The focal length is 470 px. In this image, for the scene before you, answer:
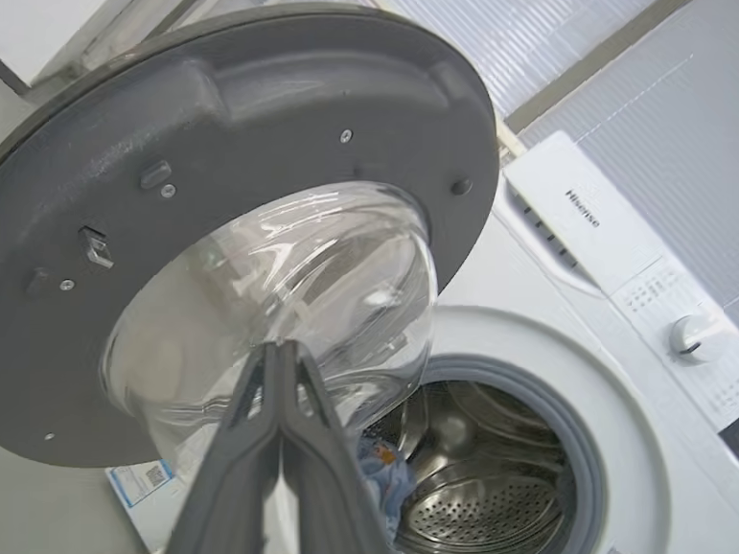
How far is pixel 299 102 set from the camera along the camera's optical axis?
8.37 inches

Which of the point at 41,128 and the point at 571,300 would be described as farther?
the point at 571,300

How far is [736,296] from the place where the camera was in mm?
1353

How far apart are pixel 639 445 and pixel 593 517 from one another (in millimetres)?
93

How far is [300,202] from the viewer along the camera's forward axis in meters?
0.247

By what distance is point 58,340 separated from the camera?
0.217 metres

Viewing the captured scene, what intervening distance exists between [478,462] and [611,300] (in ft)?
1.467

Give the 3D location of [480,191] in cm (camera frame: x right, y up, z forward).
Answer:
(8.1, 6.4, 36.4)

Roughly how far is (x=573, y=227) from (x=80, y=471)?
742 mm

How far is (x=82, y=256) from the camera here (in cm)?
19.7

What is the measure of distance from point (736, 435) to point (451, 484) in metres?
0.469

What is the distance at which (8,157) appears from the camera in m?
0.175

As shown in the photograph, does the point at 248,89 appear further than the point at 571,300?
No

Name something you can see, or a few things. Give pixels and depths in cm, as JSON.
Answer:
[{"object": "door latch", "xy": [97, 246], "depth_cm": 19.8}, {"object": "control knob", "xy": [686, 333], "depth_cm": 54.1}]

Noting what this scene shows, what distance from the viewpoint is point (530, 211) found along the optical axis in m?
0.580

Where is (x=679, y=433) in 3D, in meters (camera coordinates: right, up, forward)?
(0.321, -0.165, 0.535)

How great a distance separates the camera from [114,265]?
0.208 meters

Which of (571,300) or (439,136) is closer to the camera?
(439,136)
